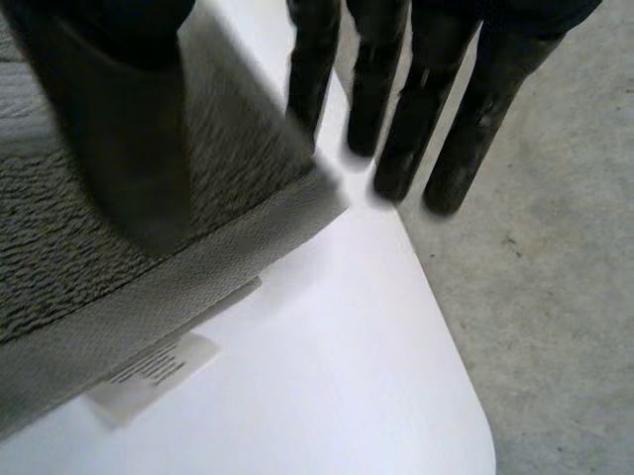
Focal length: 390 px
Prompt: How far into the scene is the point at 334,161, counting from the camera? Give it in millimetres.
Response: 390 mm.

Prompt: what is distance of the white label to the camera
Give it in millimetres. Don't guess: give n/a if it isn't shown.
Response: 151 mm.

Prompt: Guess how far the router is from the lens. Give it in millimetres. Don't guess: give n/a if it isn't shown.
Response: n/a

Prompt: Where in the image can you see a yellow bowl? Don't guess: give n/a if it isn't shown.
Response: n/a

